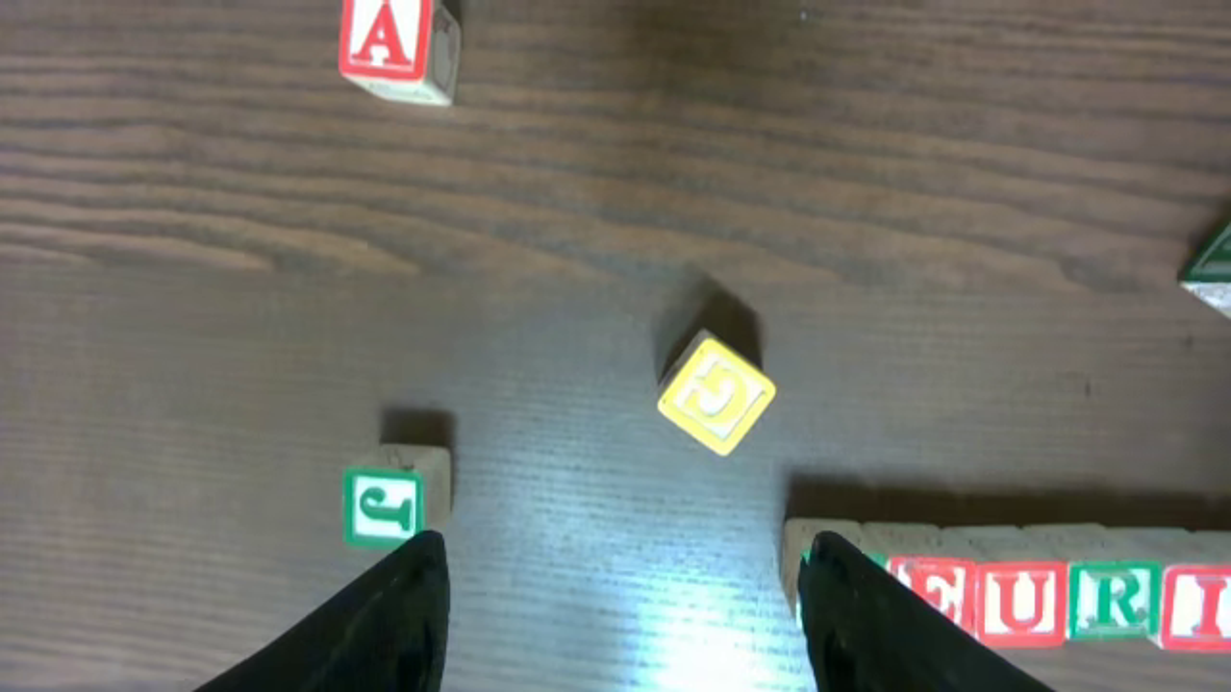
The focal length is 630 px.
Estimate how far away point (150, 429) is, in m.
0.260
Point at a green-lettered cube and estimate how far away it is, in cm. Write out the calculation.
Pixel: (1112, 587)
Opposite edges: (1070, 600), (1160, 600)
Apparent span = 1160 − 1070 = 90 px
Physical span ≈ 2.9 cm
Distance = focal length × physical span ÷ apparent span = 630 × 2.9 ÷ 90 = 20.3 cm
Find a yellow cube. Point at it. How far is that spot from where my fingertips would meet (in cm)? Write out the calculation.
Where the fingertips would meet: pixel (613, 568), depth ≈ 9.5 cm
Yellow cube: pixel (720, 393), depth ≈ 21.2 cm
Ahead = object depth − fingertip depth = 21.2 − 9.5 = 11.7 cm
Right of the fingertips ≈ 3.5 cm
Down from the fingertips ≈ -1.8 cm
Straight-line distance = √(ahead² + right² + down²) = √(11.7² + 3.5² + (-1.8)²) = 12.3 cm
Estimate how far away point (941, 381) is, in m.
0.235
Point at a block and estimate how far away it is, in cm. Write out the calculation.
Pixel: (399, 47)
Opposite edges: (339, 44), (457, 55)
Apparent span = √((457 − 339)² + (55 − 44)²) = 119 px
Physical span ≈ 3.9 cm
Distance = focal length × physical span ÷ apparent span = 630 × 3.9 ÷ 119 = 20.6 cm
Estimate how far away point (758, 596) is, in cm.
25.1
